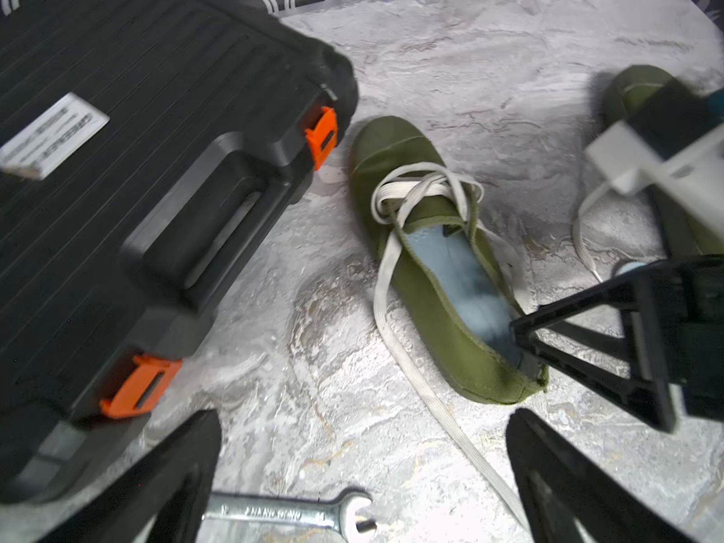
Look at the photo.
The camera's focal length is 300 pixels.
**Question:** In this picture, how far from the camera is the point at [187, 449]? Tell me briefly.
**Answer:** The depth of the point at [187, 449] is 0.082 m.

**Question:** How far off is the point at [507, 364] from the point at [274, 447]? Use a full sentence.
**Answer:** The vector from the point at [274, 447] to the point at [507, 364] has a length of 0.188 m.

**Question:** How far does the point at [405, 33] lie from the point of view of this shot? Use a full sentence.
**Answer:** The point at [405, 33] appears at a camera distance of 0.380 m.

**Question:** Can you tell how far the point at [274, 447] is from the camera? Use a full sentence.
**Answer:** The camera sees the point at [274, 447] at a depth of 0.246 m.

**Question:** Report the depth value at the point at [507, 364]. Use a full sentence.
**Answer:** The distance from the camera to the point at [507, 364] is 0.219 m.

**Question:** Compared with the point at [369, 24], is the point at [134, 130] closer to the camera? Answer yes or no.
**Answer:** Yes

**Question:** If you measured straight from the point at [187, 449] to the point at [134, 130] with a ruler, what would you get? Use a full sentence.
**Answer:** The point at [134, 130] lies at a distance from the point at [187, 449] of about 0.232 m.

